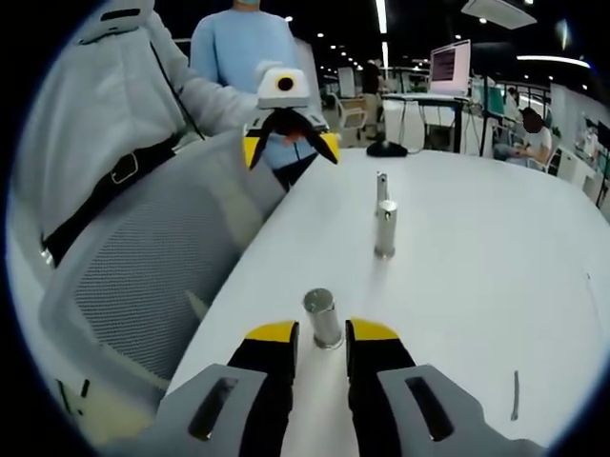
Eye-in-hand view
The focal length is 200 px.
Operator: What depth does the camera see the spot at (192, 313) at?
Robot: ~21.3 cm
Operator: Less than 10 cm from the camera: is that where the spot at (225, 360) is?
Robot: no
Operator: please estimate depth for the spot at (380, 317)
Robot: ~16.4 cm
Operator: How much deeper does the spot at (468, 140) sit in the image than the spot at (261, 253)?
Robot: ~113.2 cm
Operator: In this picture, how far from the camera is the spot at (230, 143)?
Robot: ~29.7 cm
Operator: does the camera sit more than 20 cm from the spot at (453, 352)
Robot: no
